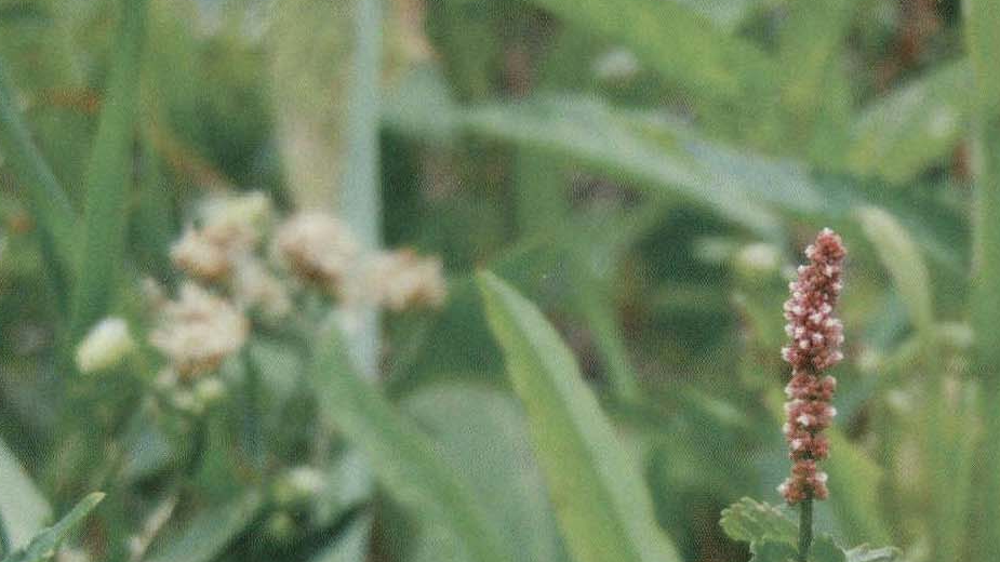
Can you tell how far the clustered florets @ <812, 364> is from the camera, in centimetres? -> 21.5 centimeters
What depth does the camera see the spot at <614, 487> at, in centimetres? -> 30.2 centimeters
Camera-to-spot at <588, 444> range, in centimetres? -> 30.1 centimeters
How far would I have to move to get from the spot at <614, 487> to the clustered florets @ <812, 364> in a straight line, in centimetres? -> 9.1 centimeters
